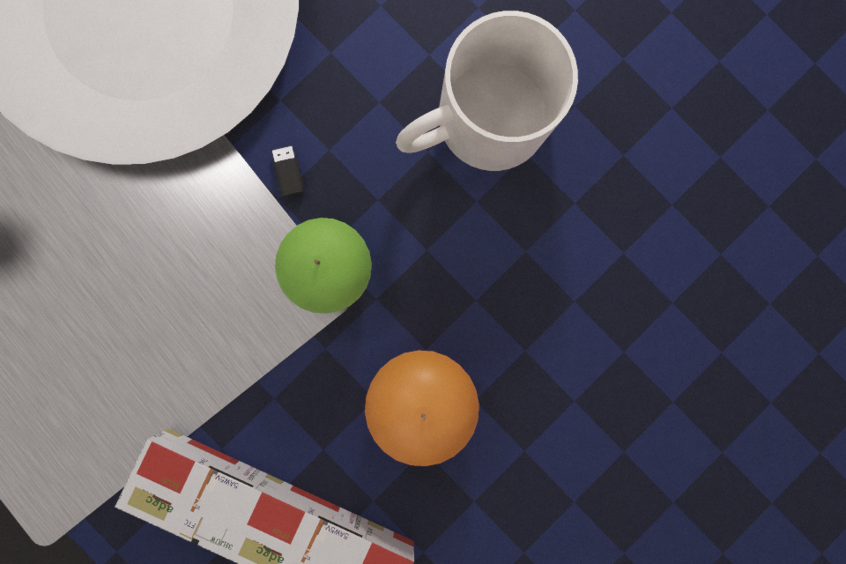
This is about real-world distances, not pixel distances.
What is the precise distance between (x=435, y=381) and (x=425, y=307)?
7.8 centimetres

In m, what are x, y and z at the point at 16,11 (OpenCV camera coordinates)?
(-0.283, -0.188, 0.472)

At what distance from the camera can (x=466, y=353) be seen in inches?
18.90

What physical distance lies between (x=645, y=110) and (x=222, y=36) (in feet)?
1.008

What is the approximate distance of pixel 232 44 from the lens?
18.83 inches

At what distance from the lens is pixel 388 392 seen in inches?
16.43

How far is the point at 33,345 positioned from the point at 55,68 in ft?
0.638

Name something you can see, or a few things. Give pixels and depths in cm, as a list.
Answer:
- box (248, 510): 43.0 cm
- plug (287, 172): 47.3 cm

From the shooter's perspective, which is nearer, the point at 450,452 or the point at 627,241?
the point at 450,452

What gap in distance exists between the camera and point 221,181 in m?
0.480

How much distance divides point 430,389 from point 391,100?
0.690 ft

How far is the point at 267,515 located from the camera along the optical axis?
43.0cm

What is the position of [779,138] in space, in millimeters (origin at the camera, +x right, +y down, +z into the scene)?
(259, -104, 493)

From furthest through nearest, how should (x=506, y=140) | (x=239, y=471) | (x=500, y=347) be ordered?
(x=500, y=347) → (x=239, y=471) → (x=506, y=140)

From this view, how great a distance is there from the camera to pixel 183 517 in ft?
1.406

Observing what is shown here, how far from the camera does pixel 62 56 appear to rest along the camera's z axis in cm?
47.7

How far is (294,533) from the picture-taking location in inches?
16.92

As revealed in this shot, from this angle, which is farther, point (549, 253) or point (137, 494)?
point (549, 253)
